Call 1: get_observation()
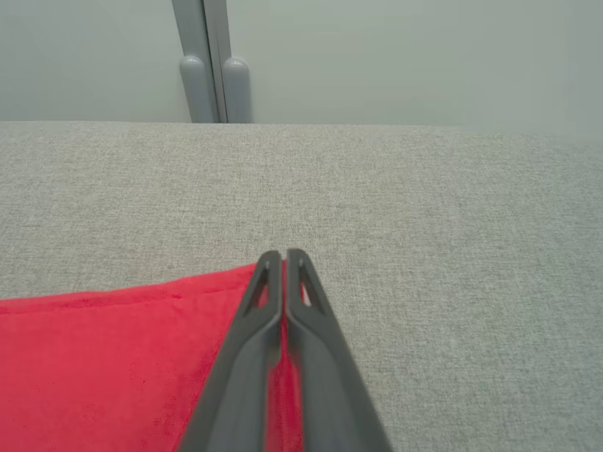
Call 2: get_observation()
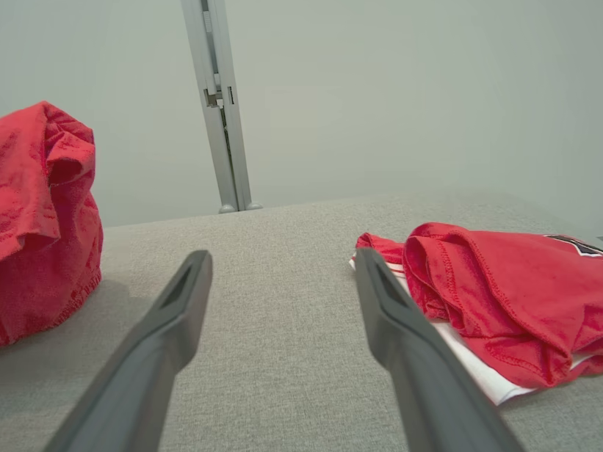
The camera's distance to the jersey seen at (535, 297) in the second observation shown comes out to 27 centimetres.
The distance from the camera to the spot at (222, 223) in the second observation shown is 47 centimetres.
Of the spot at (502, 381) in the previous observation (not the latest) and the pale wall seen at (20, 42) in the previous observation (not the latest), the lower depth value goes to the spot at (502, 381) in the previous observation (not the latest).
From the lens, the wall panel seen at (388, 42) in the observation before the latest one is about 51 centimetres away.
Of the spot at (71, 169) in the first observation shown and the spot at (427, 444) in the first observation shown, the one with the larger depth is the spot at (71, 169) in the first observation shown.
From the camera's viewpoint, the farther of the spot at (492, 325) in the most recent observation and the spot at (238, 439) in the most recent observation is the spot at (492, 325) in the most recent observation.
